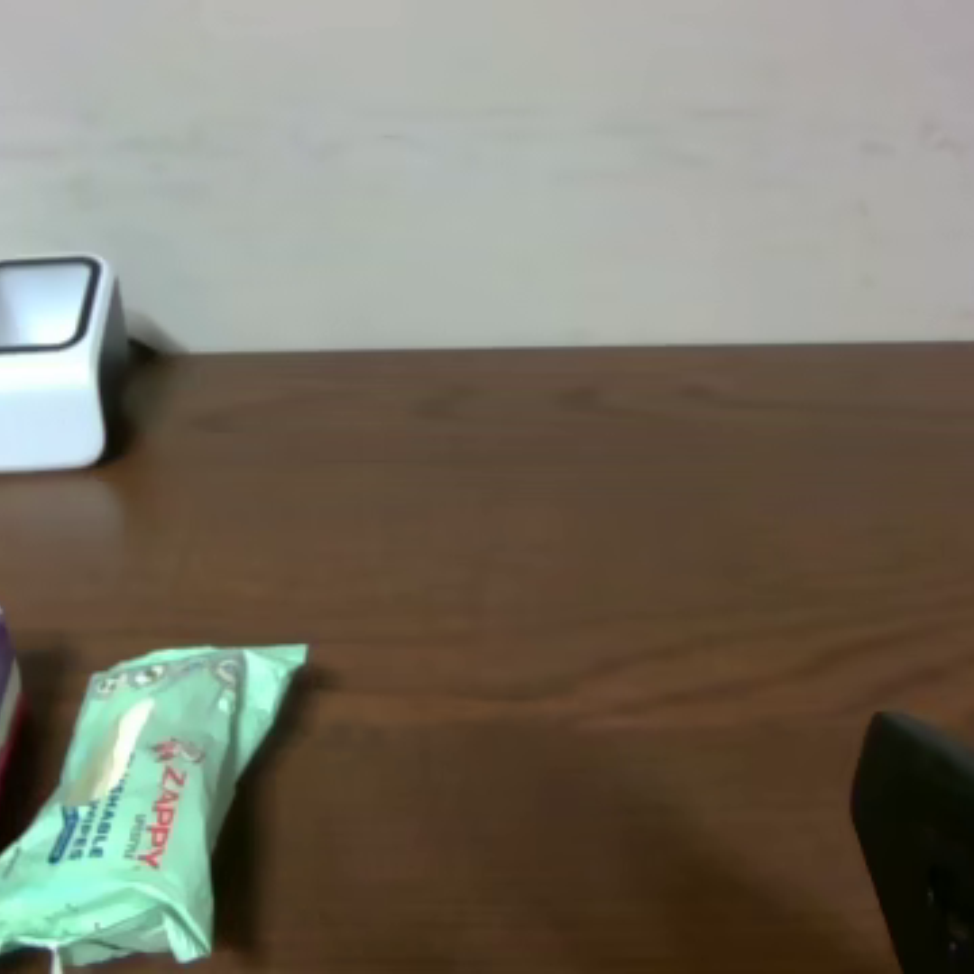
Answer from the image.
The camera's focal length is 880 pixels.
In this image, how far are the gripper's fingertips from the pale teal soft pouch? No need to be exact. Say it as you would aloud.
one hundred sixty-five millimetres

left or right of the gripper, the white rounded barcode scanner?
left

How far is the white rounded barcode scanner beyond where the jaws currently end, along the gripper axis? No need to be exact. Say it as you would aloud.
three hundred eighty-eight millimetres

